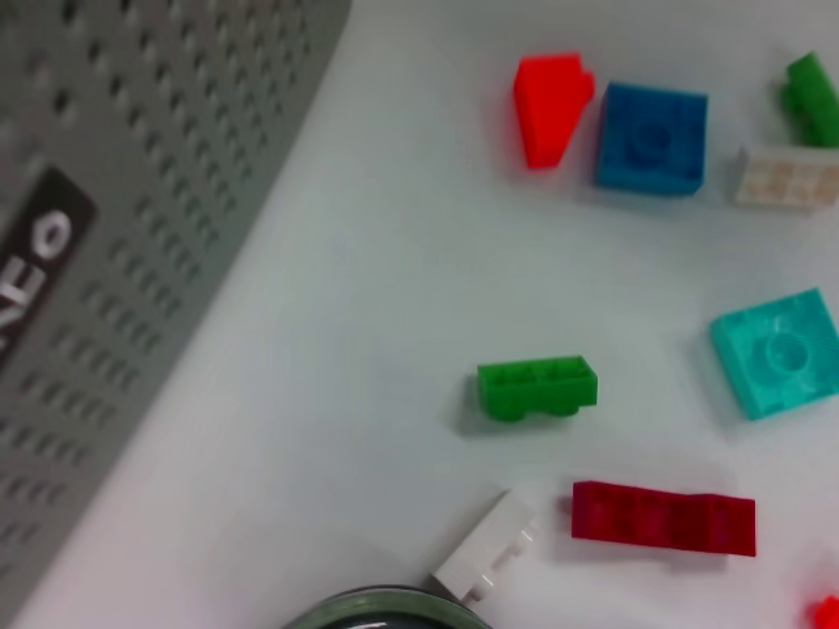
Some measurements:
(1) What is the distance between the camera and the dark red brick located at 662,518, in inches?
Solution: About 8.7in.
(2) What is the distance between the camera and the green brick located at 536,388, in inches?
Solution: About 8.8in.
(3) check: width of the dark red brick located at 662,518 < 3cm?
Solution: Yes.
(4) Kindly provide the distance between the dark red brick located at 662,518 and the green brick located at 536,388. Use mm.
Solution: That's roughly 49mm.
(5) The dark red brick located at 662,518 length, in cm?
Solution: Probably 5.0cm.
